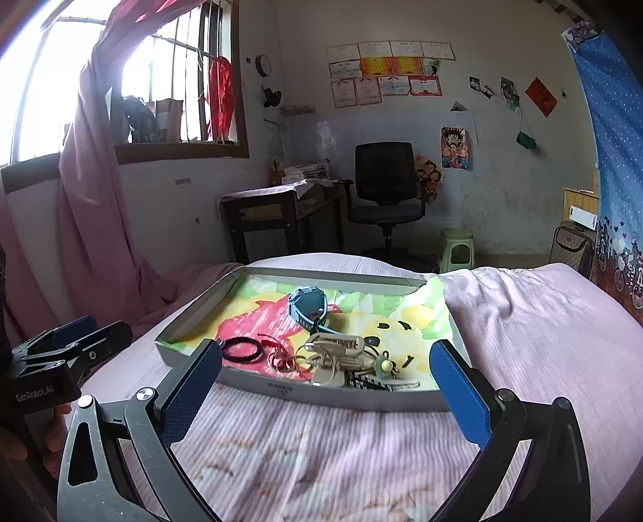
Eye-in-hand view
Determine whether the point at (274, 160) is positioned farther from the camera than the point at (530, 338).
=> yes
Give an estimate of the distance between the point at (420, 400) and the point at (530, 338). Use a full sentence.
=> Measured point to point, the point at (420, 400) and the point at (530, 338) are 0.24 metres apart.
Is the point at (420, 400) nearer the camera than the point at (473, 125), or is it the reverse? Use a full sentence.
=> Of the point at (420, 400) and the point at (473, 125), the one in front from the camera's view is the point at (420, 400).
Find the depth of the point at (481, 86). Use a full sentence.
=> Measured from the camera, the point at (481, 86) is 1.37 metres away.
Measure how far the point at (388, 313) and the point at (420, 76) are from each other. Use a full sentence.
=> The 3D distance between the point at (388, 313) and the point at (420, 76) comes to 2.22 metres.
